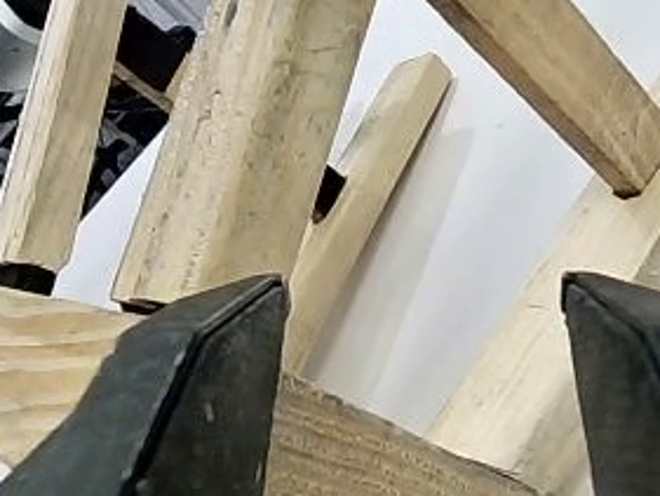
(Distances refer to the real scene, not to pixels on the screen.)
the spot at pixel 607,149 → the spot at pixel 536,400 length: 8 centimeters
the spot at pixel 541,29 vs the spot at pixel 109,400 farther: The spot at pixel 541,29
the spot at pixel 642,313 distance from lens: 7 centimeters
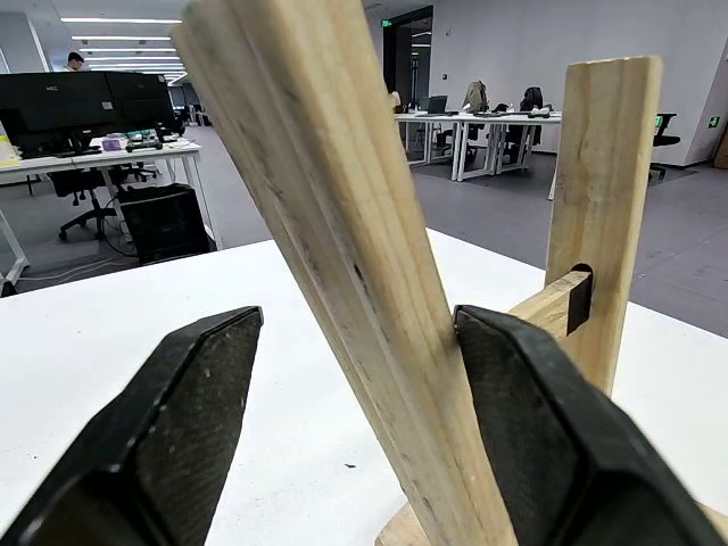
the spot at pixel 150,364 → the spot at pixel 413,248 length: 6 centimeters
the spot at pixel 150,364 vs the spot at pixel 629,192 farther: The spot at pixel 629,192
the spot at pixel 181,356 distance from lens: 7 centimeters
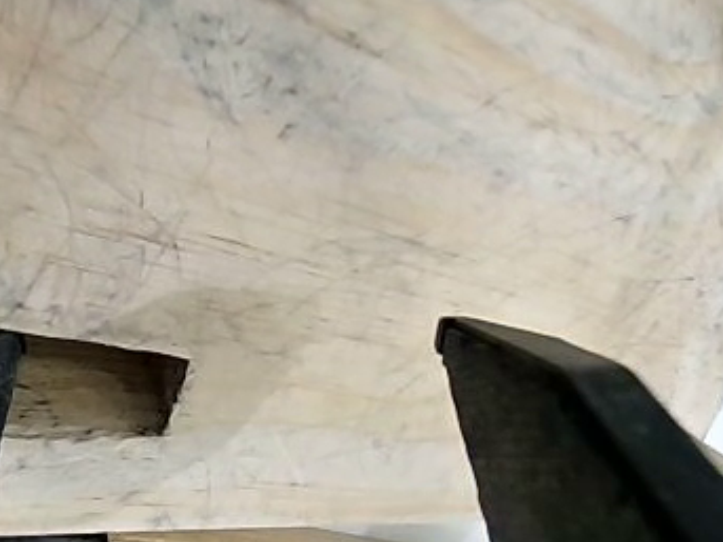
the spot at pixel 142,230 → the spot at pixel 361,241 length: 4 centimeters
the spot at pixel 361,241 vs the spot at pixel 675,110 farther: The spot at pixel 675,110
the spot at pixel 142,230 distance from lens: 9 centimeters
